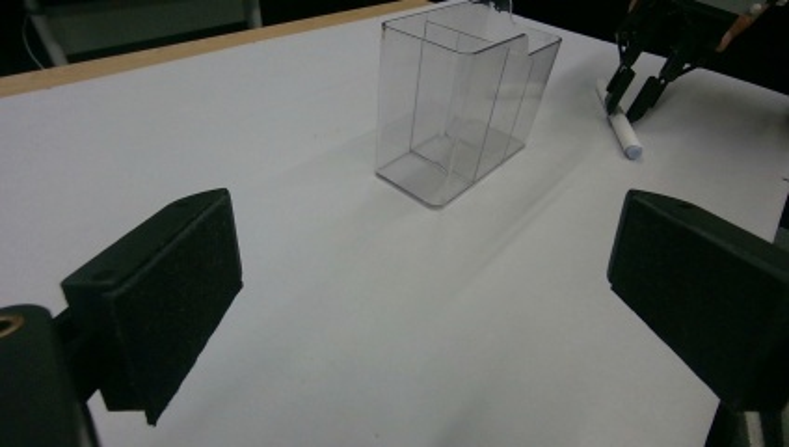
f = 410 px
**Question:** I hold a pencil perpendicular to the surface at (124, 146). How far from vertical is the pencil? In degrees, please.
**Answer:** 0

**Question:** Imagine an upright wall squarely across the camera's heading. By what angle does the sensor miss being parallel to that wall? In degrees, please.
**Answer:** 42

